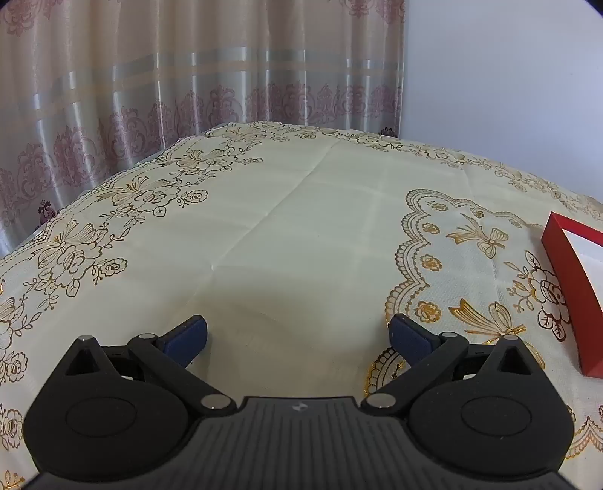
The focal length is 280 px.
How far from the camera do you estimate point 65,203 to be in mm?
462

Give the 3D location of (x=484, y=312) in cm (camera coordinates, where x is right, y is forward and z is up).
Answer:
(12.8, 16.1, -4.2)

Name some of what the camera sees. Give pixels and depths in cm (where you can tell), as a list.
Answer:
- shallow red box [565,279]
- cream tablecloth [302,233]: 23.3 cm

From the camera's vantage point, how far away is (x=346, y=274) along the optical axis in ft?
0.639

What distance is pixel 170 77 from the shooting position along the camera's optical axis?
20.88 inches

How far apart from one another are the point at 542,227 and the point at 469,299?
0.206 metres

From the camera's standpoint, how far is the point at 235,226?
9.46 inches

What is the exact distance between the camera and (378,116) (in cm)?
109.6

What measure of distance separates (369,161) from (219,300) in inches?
11.41

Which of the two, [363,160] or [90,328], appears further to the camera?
[363,160]

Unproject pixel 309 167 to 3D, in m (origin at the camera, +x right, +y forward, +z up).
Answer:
(0.013, 0.347, 0.105)

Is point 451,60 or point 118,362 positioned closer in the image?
point 118,362

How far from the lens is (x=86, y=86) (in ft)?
1.223

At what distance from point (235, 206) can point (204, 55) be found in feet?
1.890

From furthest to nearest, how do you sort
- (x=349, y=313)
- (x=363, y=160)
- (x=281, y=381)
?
(x=363, y=160) > (x=349, y=313) > (x=281, y=381)

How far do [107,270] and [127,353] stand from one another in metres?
0.147

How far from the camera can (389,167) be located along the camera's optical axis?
35.7 centimetres

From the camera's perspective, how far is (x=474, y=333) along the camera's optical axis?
149 millimetres
